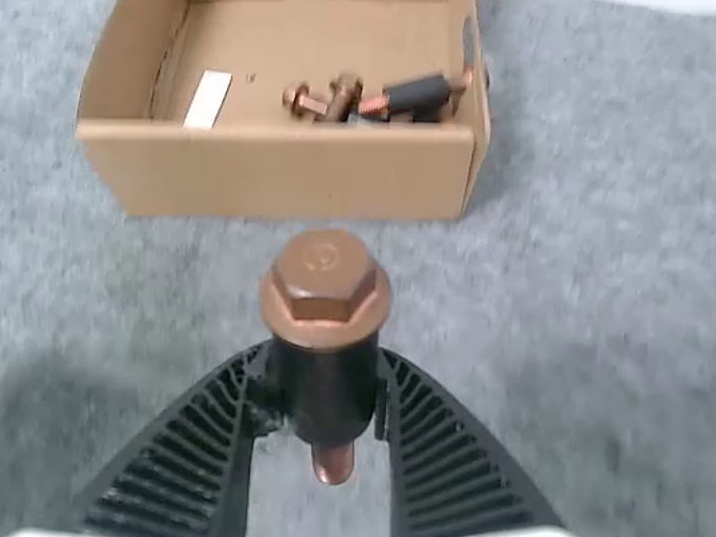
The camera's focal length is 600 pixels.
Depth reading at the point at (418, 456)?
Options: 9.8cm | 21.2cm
9.8cm
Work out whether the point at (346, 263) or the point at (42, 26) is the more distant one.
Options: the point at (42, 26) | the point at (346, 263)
the point at (42, 26)
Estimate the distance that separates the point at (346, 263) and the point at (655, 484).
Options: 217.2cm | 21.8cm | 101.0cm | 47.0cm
21.8cm
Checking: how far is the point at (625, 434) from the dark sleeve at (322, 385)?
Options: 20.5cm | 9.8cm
20.5cm
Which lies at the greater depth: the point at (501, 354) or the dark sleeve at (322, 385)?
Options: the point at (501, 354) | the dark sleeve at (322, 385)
the point at (501, 354)
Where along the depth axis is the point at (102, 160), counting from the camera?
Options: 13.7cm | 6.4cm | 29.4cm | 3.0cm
29.4cm
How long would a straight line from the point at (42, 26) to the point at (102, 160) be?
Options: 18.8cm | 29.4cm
18.8cm
